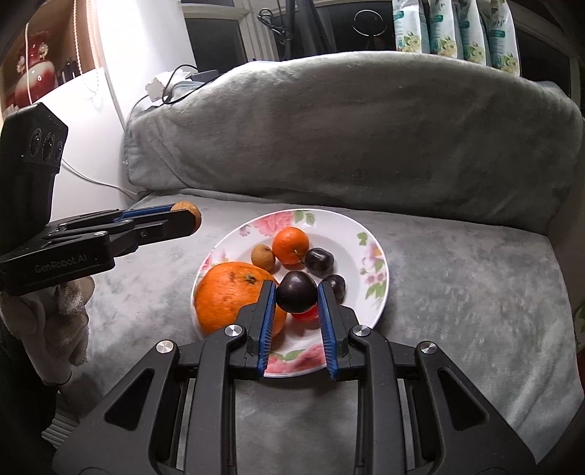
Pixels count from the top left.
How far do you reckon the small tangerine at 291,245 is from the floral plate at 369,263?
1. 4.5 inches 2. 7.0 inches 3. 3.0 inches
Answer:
3
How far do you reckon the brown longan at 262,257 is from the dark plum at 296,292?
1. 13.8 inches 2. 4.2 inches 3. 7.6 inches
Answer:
2
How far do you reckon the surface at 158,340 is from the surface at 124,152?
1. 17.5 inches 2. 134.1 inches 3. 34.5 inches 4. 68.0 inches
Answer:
1
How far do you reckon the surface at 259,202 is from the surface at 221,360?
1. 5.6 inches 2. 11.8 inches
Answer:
2
